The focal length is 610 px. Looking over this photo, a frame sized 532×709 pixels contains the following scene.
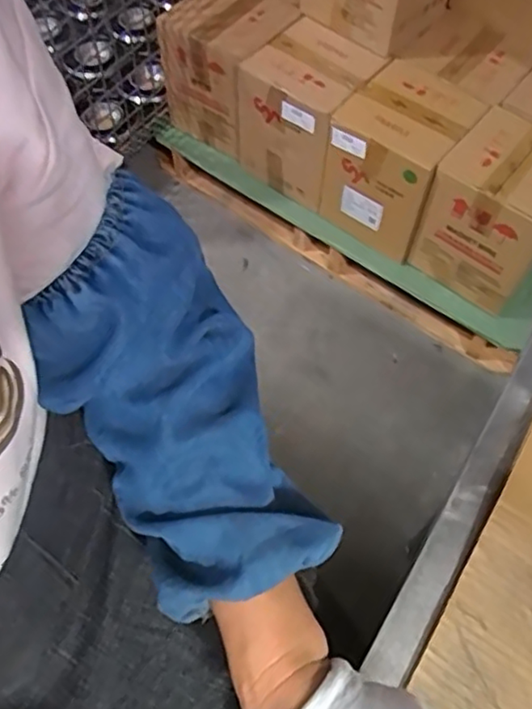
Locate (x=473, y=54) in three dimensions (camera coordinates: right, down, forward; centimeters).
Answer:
(42.5, -61.5, 120.7)

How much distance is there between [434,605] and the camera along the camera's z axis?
41.8cm

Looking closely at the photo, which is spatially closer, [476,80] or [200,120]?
[476,80]

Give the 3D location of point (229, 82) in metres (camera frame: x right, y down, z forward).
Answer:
(-0.072, -0.537, 1.194)

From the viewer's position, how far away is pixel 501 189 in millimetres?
1015

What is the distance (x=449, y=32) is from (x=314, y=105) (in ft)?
1.191

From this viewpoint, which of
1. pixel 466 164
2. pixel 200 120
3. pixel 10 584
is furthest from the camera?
pixel 200 120

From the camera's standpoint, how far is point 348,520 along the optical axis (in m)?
1.145

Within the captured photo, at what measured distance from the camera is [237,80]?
1168 millimetres

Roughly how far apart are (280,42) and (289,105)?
15.3cm

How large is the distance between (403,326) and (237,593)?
1060 mm

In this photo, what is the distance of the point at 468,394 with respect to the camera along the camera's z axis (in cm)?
120.8

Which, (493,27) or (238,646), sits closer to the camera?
(238,646)

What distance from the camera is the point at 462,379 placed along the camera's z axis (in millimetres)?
1224

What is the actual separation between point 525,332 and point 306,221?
503 mm

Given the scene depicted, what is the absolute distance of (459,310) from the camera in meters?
1.204

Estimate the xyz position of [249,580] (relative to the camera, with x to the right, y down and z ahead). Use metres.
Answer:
(-0.008, 0.108, 0.299)

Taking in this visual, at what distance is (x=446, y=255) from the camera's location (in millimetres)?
1160

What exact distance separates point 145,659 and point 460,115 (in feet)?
3.399

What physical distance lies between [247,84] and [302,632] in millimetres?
1065

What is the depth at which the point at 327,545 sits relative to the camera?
1.069 feet

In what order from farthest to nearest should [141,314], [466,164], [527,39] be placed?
[527,39] → [466,164] → [141,314]

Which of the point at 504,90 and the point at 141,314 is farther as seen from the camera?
the point at 504,90
